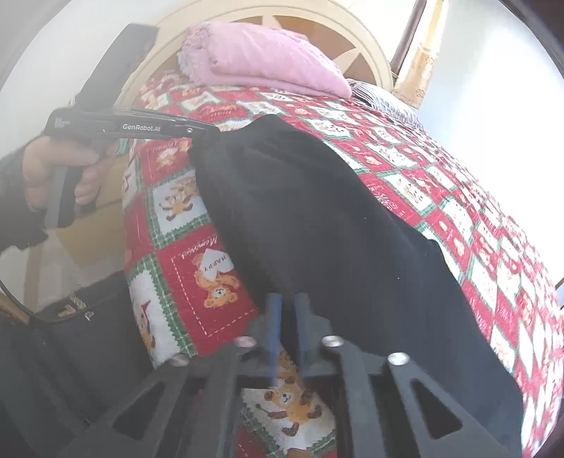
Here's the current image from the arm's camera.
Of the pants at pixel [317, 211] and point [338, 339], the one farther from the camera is the pants at pixel [317, 211].
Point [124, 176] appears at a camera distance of 22.5 cm.
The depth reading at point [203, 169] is 19.3 cm.
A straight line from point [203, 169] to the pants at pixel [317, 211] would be 11.7 cm long.
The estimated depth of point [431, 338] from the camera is 11.4 cm.
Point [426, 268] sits 15.2 cm from the camera.
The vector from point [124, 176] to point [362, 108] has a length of 83.8 cm.
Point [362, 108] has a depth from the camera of 70.3 cm.
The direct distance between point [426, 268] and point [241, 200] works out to 16.1 cm.
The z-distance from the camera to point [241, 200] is 16.5 cm.
